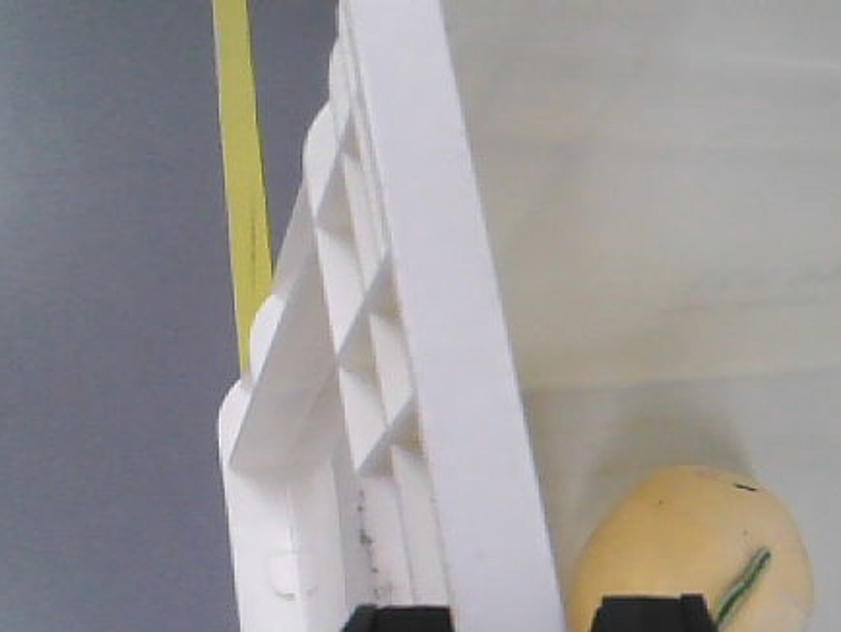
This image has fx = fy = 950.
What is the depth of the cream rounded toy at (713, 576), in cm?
33.3
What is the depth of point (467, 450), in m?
0.112
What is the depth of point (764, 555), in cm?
32.3
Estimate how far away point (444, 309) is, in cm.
11.7
